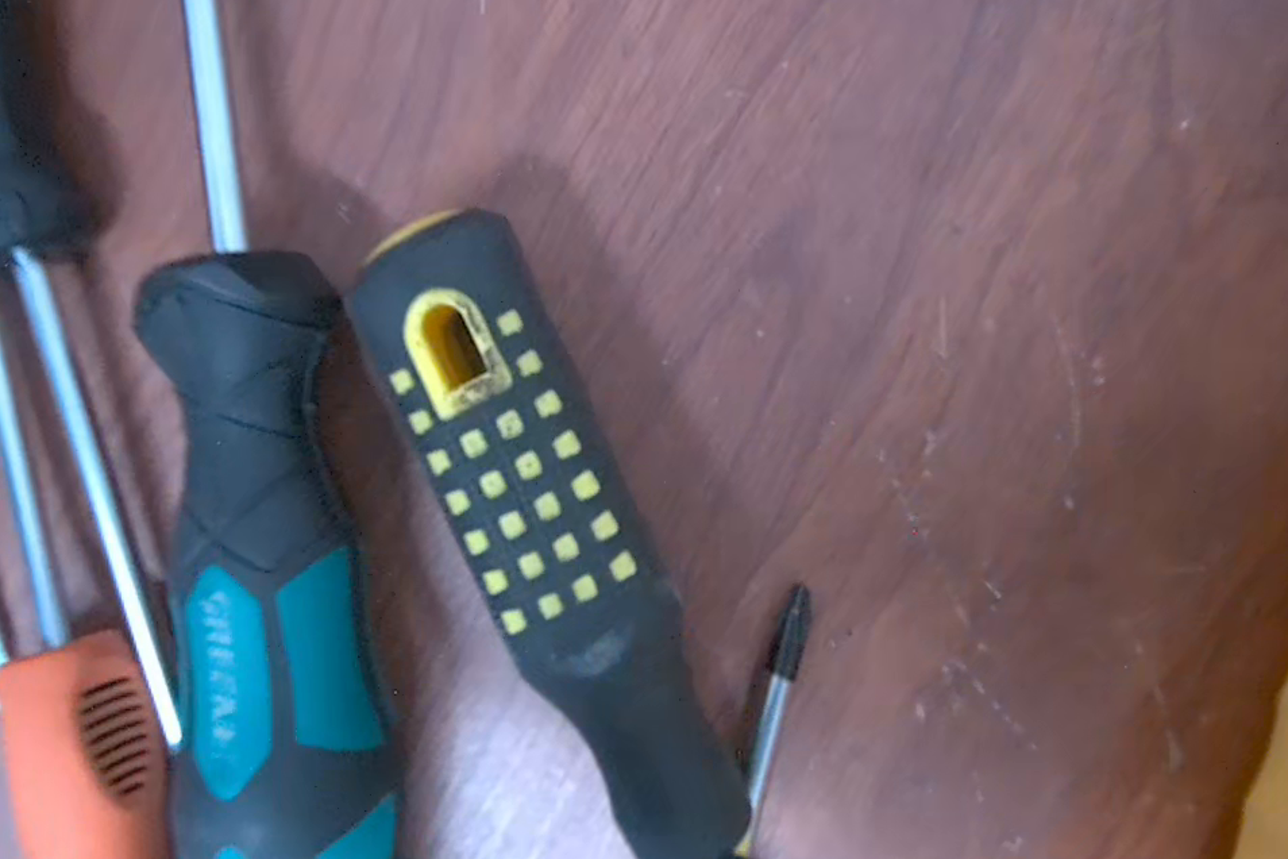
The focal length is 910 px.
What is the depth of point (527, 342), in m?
0.118
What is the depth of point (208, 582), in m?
0.121
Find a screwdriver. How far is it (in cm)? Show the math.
Position in the image: (458, 331)
Edge pixels: (481, 582), (638, 510)
Span in the image = √((638 - 481)² + (582 - 510)²) = 173 px
Actual span ≈ 2.2 cm
Depth = focal length · actual span / span in the image = 910 · 2.2 / 173 = 11.6 cm
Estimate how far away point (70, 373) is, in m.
0.140
